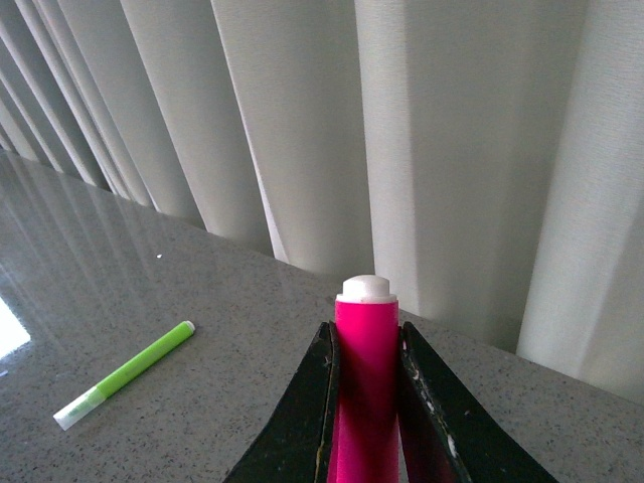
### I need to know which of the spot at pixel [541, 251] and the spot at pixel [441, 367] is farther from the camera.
the spot at pixel [541, 251]

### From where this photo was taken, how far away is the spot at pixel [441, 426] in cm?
around 6.4 cm

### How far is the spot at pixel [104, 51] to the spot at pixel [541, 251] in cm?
around 53.2 cm

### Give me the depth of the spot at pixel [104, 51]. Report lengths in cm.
around 48.9 cm

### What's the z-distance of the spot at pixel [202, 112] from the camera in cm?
around 45.0 cm

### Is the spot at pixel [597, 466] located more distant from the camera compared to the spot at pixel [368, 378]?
yep

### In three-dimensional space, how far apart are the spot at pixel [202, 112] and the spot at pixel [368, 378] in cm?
around 43.0 cm

